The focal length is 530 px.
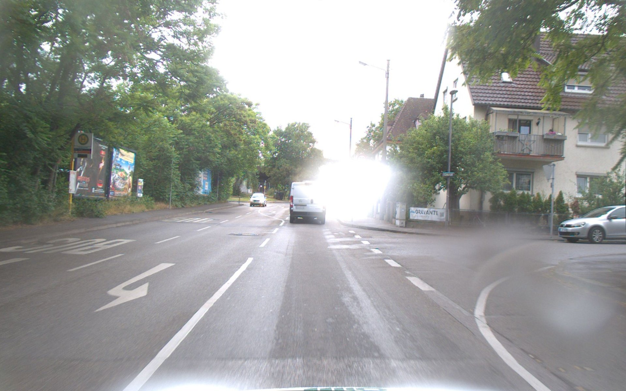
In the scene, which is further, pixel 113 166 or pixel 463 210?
pixel 113 166

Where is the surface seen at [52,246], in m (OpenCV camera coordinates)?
(-7.45, 1.45, 14.76)

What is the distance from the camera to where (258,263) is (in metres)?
12.2

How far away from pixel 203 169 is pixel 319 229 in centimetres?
2207

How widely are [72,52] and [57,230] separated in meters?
7.34

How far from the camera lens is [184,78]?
18.6 meters

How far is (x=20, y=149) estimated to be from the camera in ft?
56.8

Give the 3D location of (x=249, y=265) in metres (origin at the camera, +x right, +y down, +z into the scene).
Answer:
(-1.56, 1.58, 11.90)

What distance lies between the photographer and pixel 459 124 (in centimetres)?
2579

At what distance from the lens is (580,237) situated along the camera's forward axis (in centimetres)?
2037

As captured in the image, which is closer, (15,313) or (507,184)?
(15,313)

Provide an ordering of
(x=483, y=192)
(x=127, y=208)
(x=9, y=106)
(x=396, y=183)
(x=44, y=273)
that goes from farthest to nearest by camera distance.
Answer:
(x=396, y=183), (x=127, y=208), (x=483, y=192), (x=9, y=106), (x=44, y=273)

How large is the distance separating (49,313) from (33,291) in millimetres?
1628

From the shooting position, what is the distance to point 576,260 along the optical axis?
13663 millimetres

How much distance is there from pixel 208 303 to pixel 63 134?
1499 centimetres

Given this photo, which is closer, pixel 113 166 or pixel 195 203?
pixel 113 166

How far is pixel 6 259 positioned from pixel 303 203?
1821 cm

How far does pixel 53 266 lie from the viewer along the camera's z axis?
1067 cm

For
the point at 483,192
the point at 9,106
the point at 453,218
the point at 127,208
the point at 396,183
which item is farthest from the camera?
the point at 396,183

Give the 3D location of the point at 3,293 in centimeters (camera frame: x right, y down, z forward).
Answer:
(-470, 143, 785)

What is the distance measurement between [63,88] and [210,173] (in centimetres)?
3072

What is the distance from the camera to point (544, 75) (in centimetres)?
1480

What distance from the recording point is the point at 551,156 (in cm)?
2708
